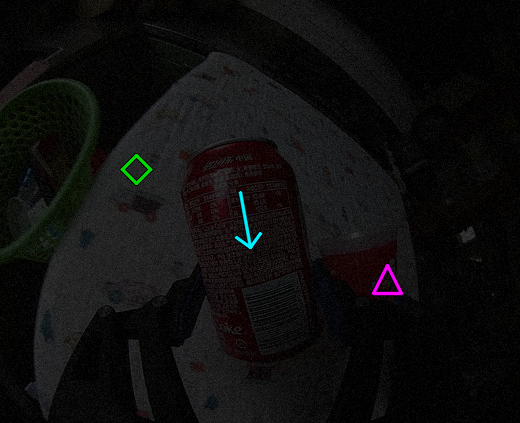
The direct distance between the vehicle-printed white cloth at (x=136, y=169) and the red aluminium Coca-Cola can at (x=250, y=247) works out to 6.9 inches.
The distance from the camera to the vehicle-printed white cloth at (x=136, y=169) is 7.2 inches.
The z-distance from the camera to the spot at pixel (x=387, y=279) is 5.5 inches.
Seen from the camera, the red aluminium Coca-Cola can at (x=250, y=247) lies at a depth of 3.1 inches.
